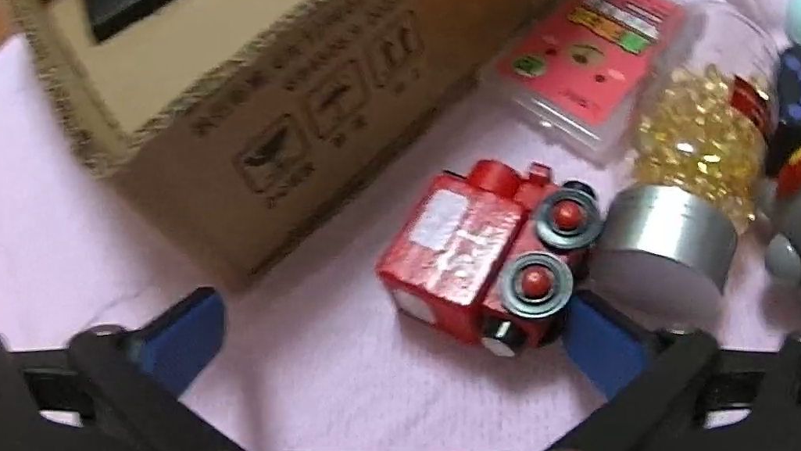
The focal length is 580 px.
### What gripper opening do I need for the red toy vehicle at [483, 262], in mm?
48 mm

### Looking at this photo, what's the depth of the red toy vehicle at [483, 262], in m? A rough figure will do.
0.15 m

